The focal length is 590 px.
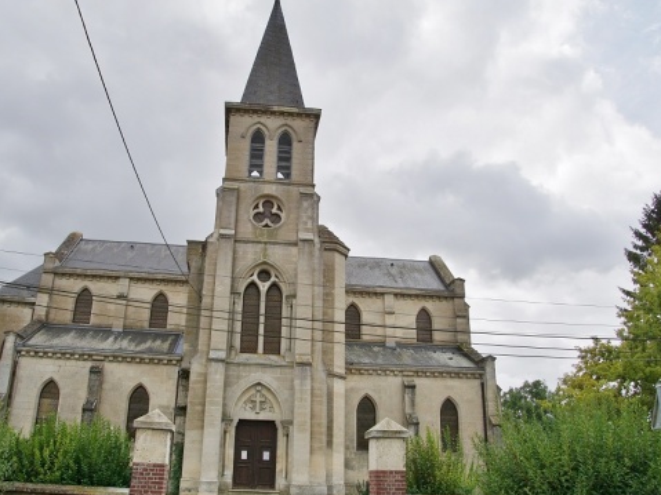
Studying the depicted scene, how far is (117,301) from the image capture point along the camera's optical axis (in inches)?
1278

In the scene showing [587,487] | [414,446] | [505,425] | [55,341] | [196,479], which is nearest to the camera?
[587,487]

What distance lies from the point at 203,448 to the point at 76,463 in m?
9.55

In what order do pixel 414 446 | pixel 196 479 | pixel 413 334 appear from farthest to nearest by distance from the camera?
pixel 413 334 > pixel 196 479 > pixel 414 446

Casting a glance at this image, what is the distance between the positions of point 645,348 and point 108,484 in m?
18.8

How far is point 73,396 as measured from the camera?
1079 inches

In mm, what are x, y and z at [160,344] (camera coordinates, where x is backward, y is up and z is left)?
(-30485, -5099, 8975)

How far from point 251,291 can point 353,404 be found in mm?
8190

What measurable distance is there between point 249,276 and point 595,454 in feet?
57.5

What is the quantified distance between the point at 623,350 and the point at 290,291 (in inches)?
514

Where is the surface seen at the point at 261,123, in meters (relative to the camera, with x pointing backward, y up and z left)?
(-27.92, 5.94, 3.32)

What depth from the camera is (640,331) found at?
71.9ft

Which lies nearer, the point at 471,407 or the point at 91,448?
the point at 91,448

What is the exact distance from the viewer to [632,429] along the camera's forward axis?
10005 mm

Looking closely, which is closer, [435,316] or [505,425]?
[505,425]

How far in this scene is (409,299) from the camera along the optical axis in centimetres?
3511

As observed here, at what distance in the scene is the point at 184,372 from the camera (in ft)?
80.2

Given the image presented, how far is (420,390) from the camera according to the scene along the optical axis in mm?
30024

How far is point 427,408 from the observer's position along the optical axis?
98.1ft

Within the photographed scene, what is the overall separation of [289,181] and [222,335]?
7.89 metres

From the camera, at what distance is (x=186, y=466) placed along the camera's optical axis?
72.7 feet

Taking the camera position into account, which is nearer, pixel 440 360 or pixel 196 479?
pixel 196 479

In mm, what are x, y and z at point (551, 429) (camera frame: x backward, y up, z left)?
(-11357, -3457, -4176)
